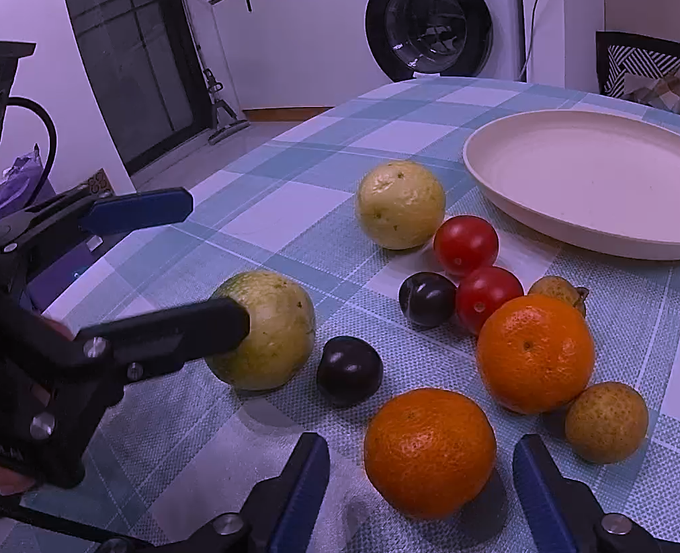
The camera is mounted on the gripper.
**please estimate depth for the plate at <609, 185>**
23.0cm

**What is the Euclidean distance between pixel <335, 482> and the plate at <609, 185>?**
24.7cm

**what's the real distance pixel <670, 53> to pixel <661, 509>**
167.0cm

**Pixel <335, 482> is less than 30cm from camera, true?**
yes

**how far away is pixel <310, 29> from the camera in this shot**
166.5cm

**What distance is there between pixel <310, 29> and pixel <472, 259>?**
188.3cm

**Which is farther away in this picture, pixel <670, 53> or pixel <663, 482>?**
pixel <670, 53>

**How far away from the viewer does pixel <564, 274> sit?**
18.3cm

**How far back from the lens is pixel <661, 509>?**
8.7cm

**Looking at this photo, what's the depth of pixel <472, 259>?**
18.1cm

